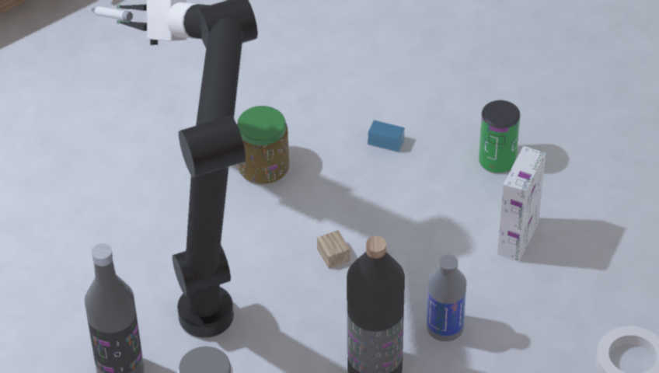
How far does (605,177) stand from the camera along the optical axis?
337.3 cm

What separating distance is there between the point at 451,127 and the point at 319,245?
37.0 centimetres

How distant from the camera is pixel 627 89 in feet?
11.519

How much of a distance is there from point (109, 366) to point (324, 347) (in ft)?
1.144

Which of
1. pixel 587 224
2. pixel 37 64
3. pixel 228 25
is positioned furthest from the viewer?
pixel 37 64

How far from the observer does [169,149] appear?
3.428 m

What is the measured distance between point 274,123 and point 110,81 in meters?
0.390

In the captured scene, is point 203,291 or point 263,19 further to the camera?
point 263,19

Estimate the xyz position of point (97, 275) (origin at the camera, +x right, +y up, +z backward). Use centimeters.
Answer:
(-34.6, -13.3, -291.3)

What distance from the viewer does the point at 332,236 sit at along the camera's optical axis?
3.251 meters

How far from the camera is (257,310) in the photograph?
3191 mm

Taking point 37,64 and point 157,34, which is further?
point 37,64

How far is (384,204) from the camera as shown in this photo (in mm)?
3338

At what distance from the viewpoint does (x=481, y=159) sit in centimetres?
337.8

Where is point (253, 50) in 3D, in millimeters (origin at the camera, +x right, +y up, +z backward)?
(-139, 251, -3589)

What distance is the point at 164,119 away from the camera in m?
3.477

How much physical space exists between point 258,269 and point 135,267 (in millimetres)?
205

